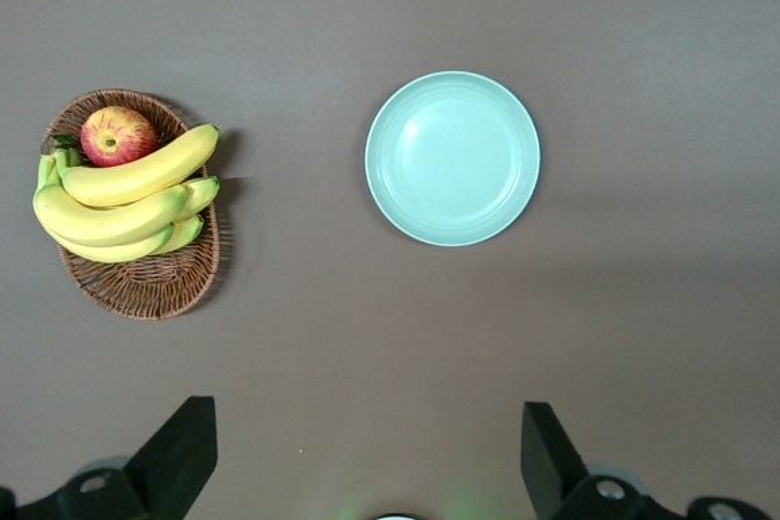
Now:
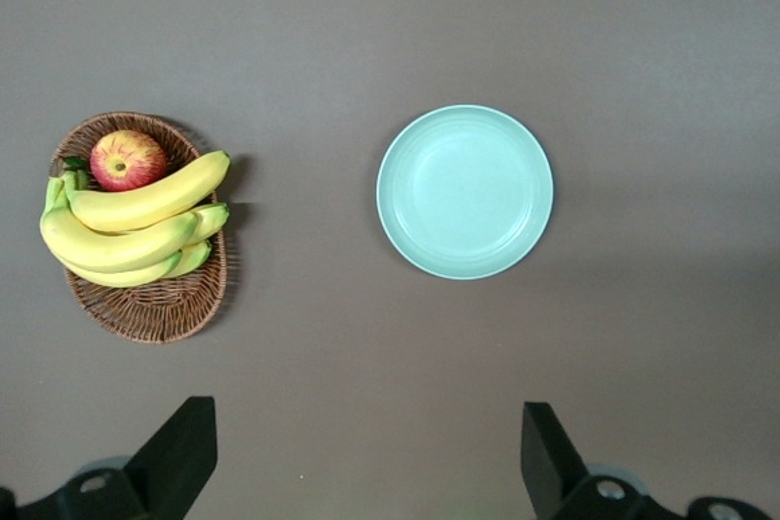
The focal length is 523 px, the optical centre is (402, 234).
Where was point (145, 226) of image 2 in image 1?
[137, 200]
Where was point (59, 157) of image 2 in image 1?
[50, 136]
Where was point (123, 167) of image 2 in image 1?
[113, 142]
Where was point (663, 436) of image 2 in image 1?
[658, 398]
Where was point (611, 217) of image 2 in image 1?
[599, 180]
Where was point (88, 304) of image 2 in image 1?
[83, 283]
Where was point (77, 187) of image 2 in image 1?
[68, 164]
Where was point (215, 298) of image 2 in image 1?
[209, 273]
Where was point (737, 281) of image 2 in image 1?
[727, 241]
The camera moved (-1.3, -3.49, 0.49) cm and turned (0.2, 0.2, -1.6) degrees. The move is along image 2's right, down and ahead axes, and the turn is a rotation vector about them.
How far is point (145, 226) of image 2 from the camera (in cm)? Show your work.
Match in image 1: (137, 200)
Lens distortion: small
With the camera's turn undone = (137, 200) rotated by (-0.2, -0.2, 1.6) degrees = (136, 194)
Disparity in y = 194 - 226 = -32 px
Pixels from centre = 194 - 234 = -40 px
Depth = (focal length * move down - pixels from centre * move ahead) / disparity = (523 * (-3.49) - (-40) * 0.49) / (-32) = (-1825.27 - (-19.6)) / (-32) = -1805.67 / (-32) = 56.4 cm
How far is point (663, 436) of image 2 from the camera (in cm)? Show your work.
Match in image 1: (658, 398)
Lens distortion: small
With the camera's turn undone = (658, 398) rotated by (-0.2, -0.2, 1.6) degrees = (651, 407)
Disparity in y = 407 - 436 = -29 px
Pixels from centre = 407 - 234 = 173 px
Depth = (focal length * move down - pixels from centre * move ahead) / disparity = (523 * (-3.49) - 173 * 0.49) / (-29) = (-1825.27 - 84.77) / (-29) = -1910.04 / (-29) = 65.9 cm
